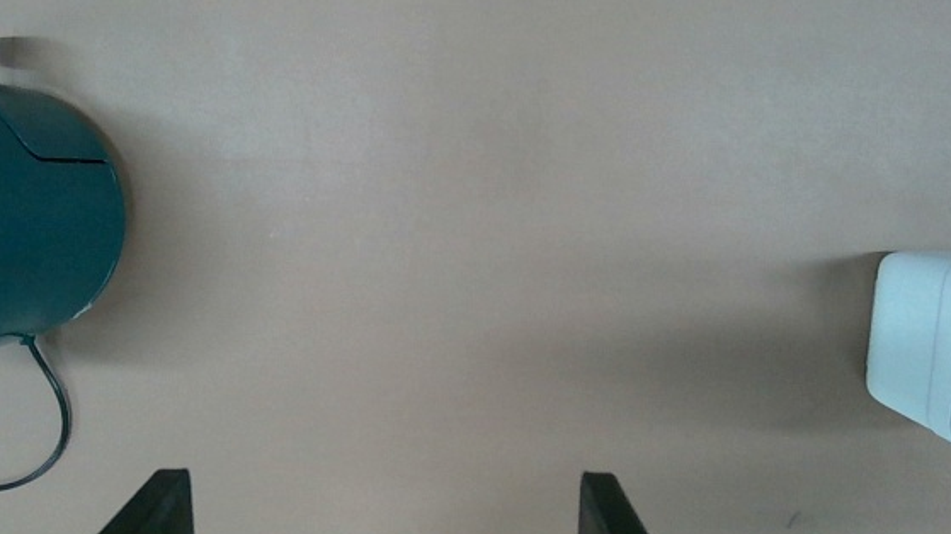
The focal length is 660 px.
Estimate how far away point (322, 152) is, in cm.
60.9
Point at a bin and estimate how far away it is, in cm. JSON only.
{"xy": [919, 363], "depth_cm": 52.6}
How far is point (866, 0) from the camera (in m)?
0.574
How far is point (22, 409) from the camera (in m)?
0.649
